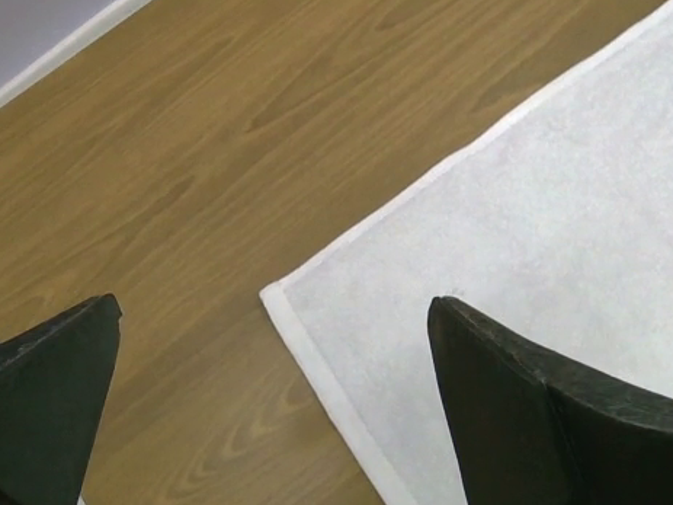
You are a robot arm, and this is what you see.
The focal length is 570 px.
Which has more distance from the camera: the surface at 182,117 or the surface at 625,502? The surface at 182,117 is farther.
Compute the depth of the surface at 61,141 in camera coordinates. About 413mm from the camera.
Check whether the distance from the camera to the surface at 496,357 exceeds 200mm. No.
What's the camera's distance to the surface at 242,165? 398mm or so.
